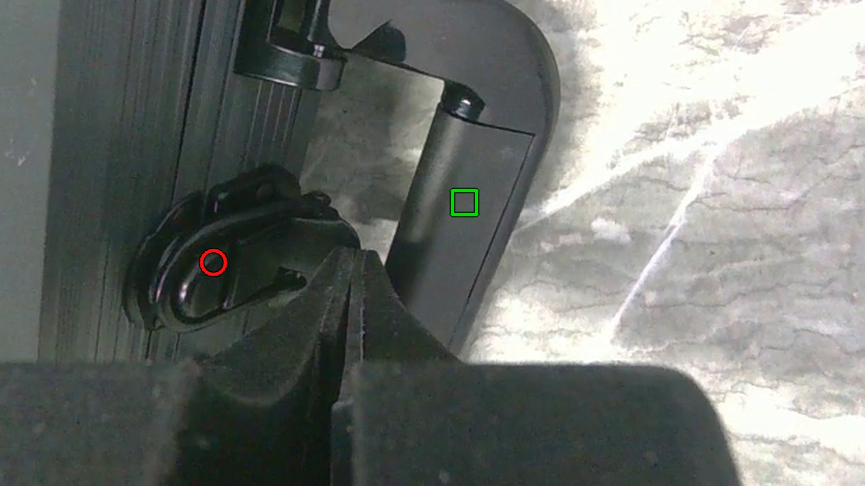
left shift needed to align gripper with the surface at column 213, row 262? Yes
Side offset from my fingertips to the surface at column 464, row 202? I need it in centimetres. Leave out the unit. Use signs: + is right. +2.5
